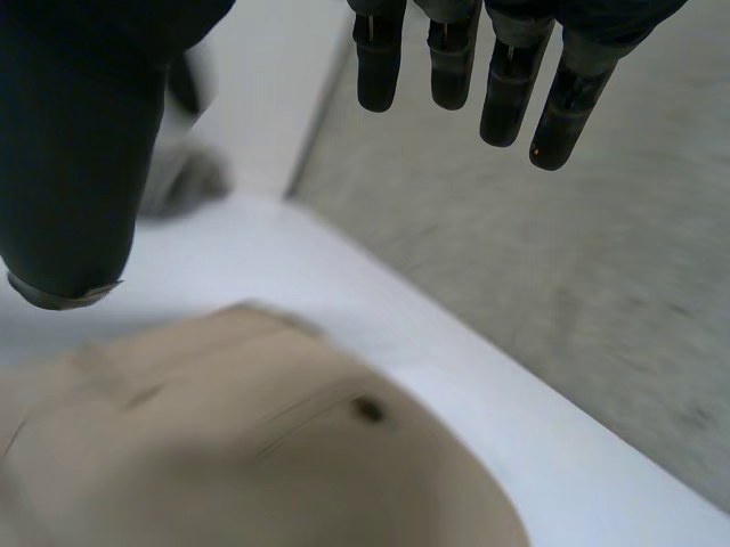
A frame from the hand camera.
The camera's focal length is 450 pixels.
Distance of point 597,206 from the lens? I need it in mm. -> around 571 mm
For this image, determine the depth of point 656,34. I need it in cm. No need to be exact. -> around 53 cm
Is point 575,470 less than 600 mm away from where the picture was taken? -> yes
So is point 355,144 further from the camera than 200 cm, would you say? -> no
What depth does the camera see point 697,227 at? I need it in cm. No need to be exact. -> around 50 cm
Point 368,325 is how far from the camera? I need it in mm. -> around 542 mm
